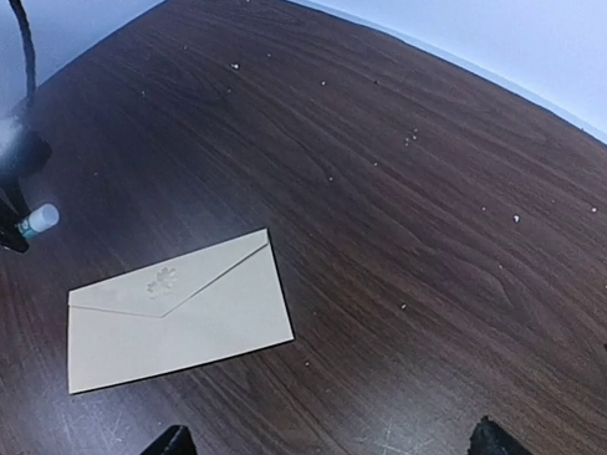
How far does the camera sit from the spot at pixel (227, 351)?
33.2 centimetres
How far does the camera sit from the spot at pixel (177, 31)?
65.0 centimetres
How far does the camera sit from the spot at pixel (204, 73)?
55.7 centimetres
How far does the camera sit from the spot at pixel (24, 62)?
64.3 centimetres
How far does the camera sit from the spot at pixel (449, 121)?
42.9 centimetres
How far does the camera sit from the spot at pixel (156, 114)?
52.5 centimetres
